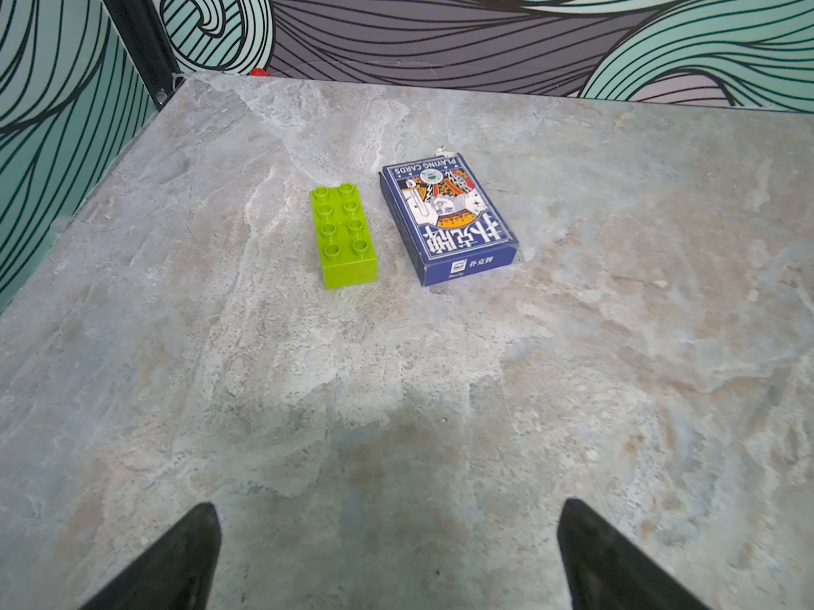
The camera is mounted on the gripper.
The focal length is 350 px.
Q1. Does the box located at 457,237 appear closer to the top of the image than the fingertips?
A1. Yes.

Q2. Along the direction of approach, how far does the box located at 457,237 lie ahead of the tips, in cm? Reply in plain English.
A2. Looking down the gripper's axis, the fingertips are behind the box located at 457,237 by 14.4 cm.

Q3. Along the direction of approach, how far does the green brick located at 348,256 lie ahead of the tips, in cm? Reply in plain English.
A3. Looking down the gripper's axis, the fingertips are behind the green brick located at 348,256 by 13.0 cm.

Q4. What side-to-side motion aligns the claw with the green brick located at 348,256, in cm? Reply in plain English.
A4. The lateral offset of the green brick located at 348,256 from the gripper fingertips is 2.3 cm to the left.

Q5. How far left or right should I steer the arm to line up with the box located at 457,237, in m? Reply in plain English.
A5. I need to move sideways to line up with the box located at 457,237, and the move is 0.042 m to the right.

